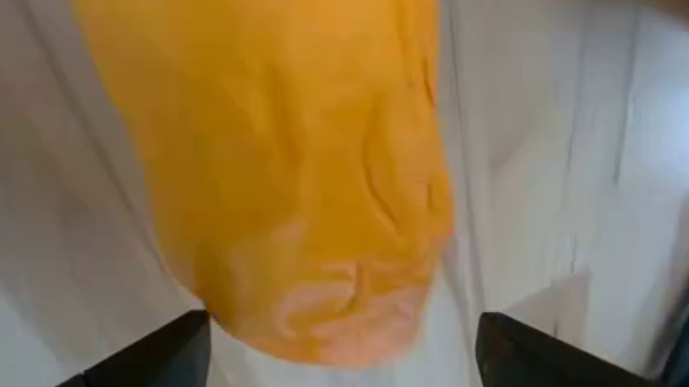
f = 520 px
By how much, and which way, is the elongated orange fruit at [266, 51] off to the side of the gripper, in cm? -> I'd say 1.5 cm to the left.
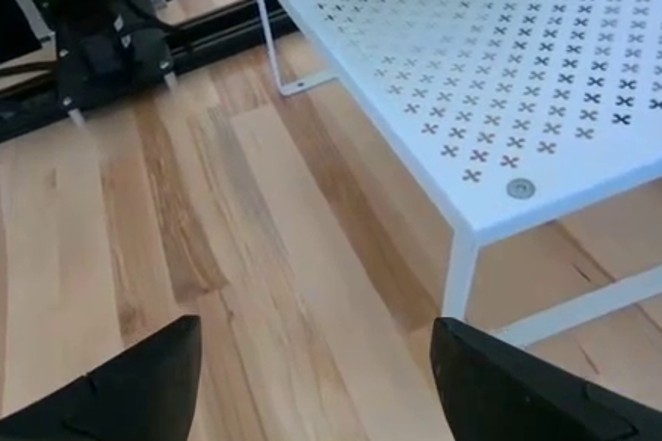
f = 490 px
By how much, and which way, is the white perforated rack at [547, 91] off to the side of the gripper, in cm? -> I'd say 10.6 cm to the right.
